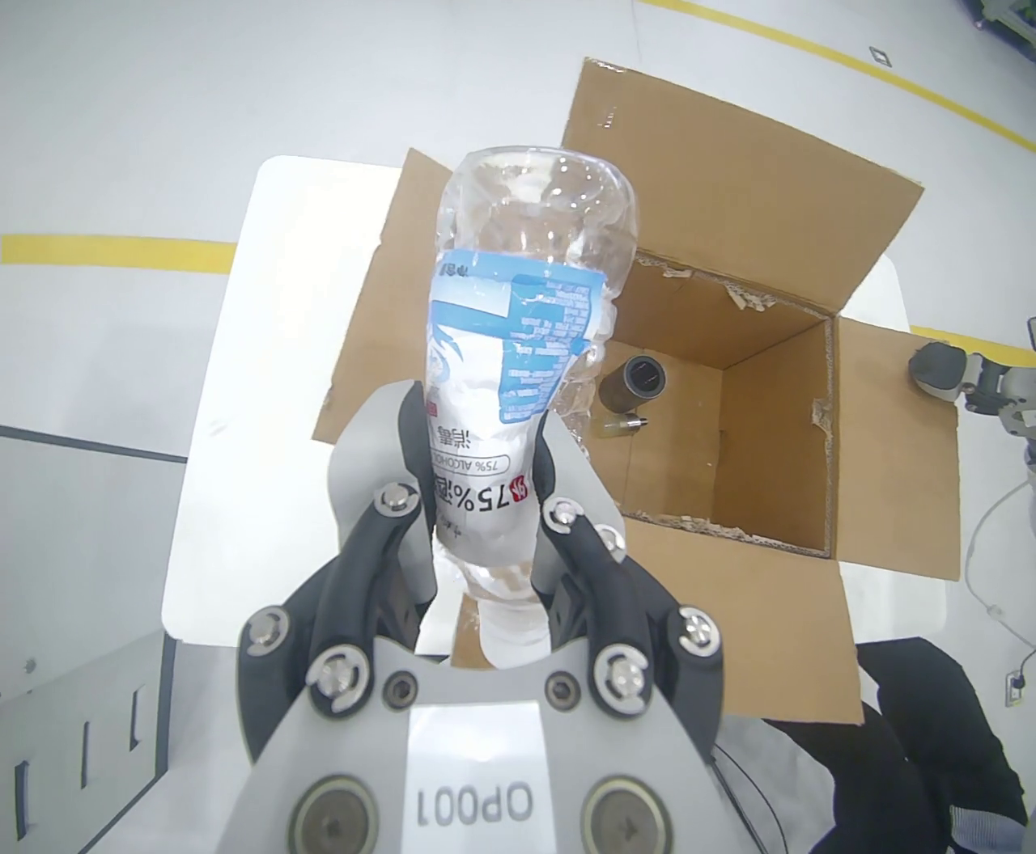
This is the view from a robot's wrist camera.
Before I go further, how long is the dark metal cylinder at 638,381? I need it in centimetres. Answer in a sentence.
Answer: Measured along its longest side, the dark metal cylinder at 638,381 is about 8.0 cm.
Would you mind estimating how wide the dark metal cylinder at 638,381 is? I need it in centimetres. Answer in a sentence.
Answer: The real-world width of the dark metal cylinder at 638,381 is close to 4.7 cm.
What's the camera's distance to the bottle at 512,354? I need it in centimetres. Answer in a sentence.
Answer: The z-distance from the camera to the bottle at 512,354 is 9.3 cm.
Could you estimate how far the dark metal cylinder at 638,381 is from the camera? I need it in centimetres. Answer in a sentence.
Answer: From the viewpoint of this photo, the dark metal cylinder at 638,381 is 44.8 cm away.
